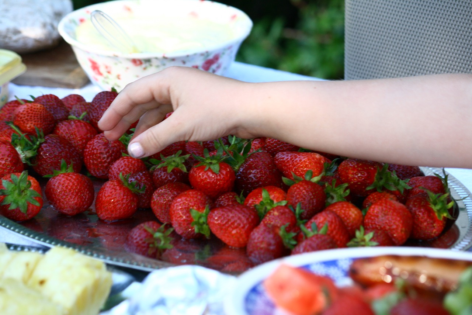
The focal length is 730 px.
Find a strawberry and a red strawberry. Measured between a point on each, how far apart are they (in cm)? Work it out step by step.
Strawberry: at (69, 190), depth ~ 52.3 cm
Red strawberry: at (299, 163), depth ~ 53.5 cm
Difference in the image plane ~ 16.7 cm
Depth difference = 53.5 - 52.3 = 1.2 cm
Total distance = sqrt(difference in the image plane**2 + depth difference**2) = sqrt(16.7**2 + 1.2**2) = 16.7 cm
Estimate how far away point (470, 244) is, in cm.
47.9
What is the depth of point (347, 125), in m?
0.517
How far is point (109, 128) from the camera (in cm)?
55.4
